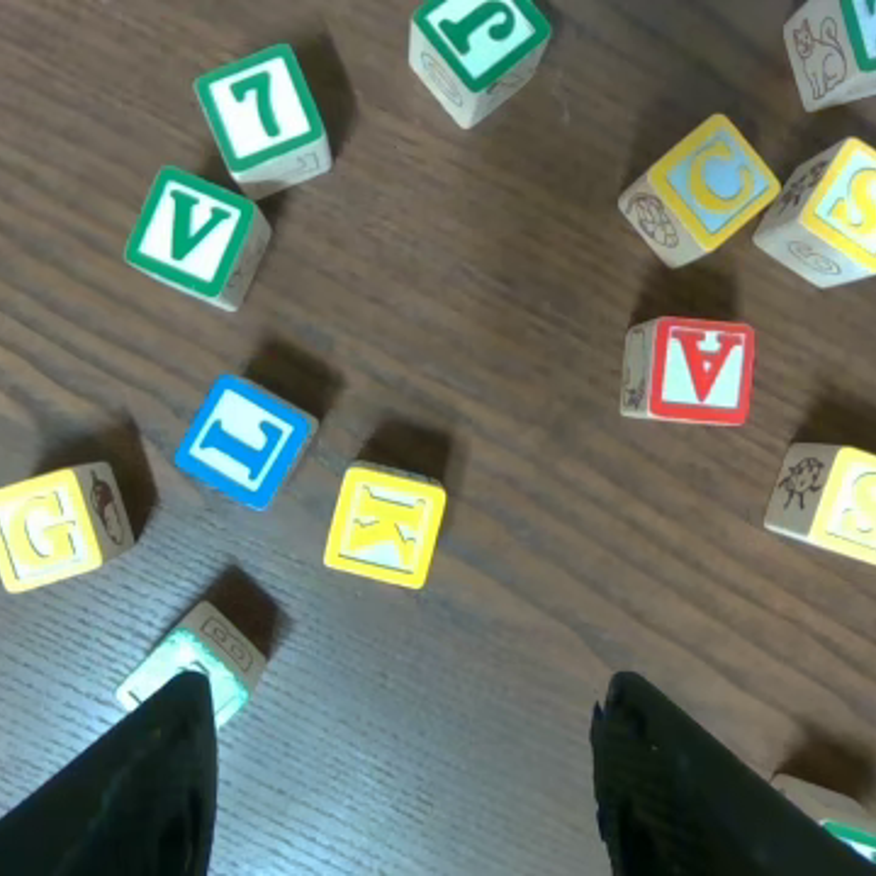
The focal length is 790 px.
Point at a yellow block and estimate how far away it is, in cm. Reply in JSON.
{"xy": [390, 502], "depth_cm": 22.7}
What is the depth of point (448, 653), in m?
0.260
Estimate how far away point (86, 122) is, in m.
0.252
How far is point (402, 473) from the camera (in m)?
0.238
